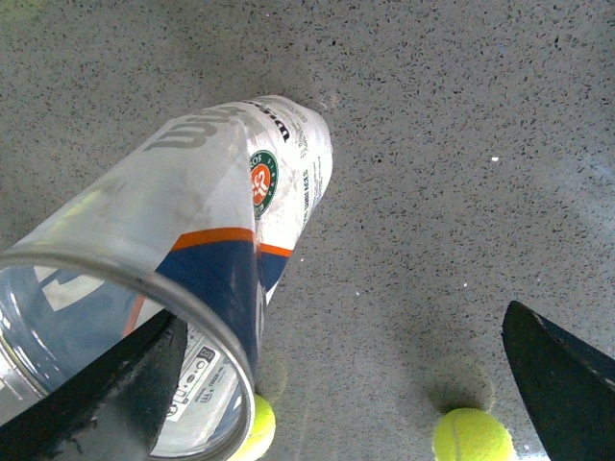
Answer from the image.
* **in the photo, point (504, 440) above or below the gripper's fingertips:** below
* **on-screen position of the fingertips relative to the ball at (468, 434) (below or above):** above
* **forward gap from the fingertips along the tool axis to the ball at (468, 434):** 0.125 meters
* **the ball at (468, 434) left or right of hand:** right
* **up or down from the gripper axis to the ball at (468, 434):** down
